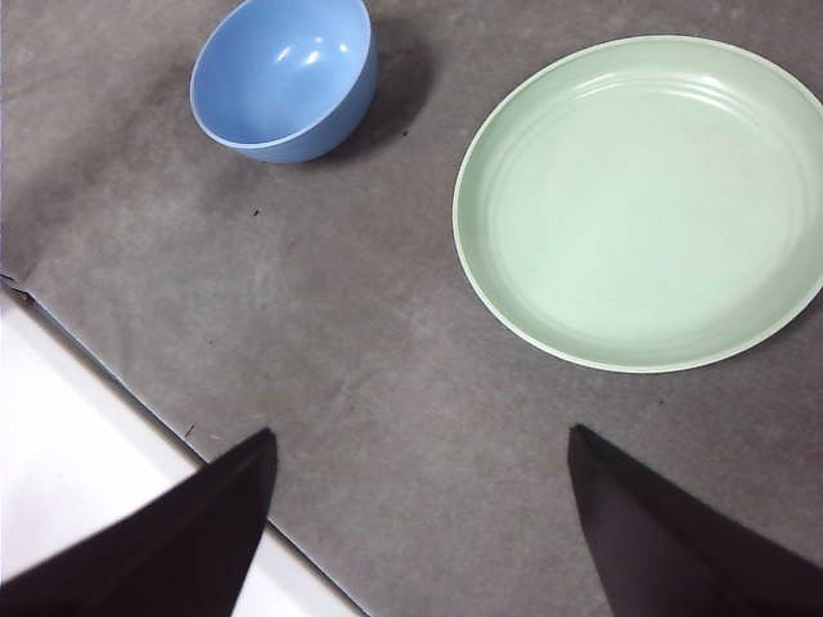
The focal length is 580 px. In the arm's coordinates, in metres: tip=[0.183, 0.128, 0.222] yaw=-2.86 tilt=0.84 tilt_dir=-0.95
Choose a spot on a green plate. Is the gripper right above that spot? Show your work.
Green plate: pixel (638, 193)
Where the gripper would land: (557, 512)
Offset right in the picture ≈ 0.062 m
Offset up in the picture ≈ 0.172 m
Picture right, in the arm's axes = (cos(yaw), sin(yaw)) = (cos(-2.86), sin(-2.86)) = (-0.961, -0.278)
Picture up, in the arm's axes = (-sin(yaw), cos(yaw)) = (0.278, -0.961)
Move = offset right × picture right + offset up × picture up = 0.062 × (-0.961, -0.278) + 0.172 × (0.278, -0.961) = (-0.012, -0.183) m
Goal = tip + move = (0.183, 0.128) + (-0.012, -0.183) = (0.171, -0.055) m
Length of the move = √((-0.012)² + (-0.183)²) = 0.183 m
Lined up (within 0.02 m)? 0.183 ≥ 0.02, so no
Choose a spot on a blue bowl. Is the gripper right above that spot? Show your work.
Blue bowl: pixel (284, 76)
Where the gripper would land: (557, 512)
Offset right in the picture ≈ -0.172 m
Offset up in the picture ≈ 0.313 m
Picture right, in the arm's axes = (cos(yaw), sin(yaw)) = (cos(-2.86), sin(-2.86)) = (-0.961, -0.278)
Picture up, in the arm's axes = (-sin(yaw), cos(yaw)) = (0.278, -0.961)
Move = offset right × picture right + offset up × picture up = -0.172 × (-0.961, -0.278) + 0.313 × (0.278, -0.961) = (0.252, -0.253) m
Goal = tip + move = (0.183, 0.128) + (0.252, -0.253) = (0.435, -0.125) m
Length of the move = √(0.252² + (-0.253)²) = 0.357 m
Lined up (within 0.02 m)? 0.357 ≥ 0.02, so no
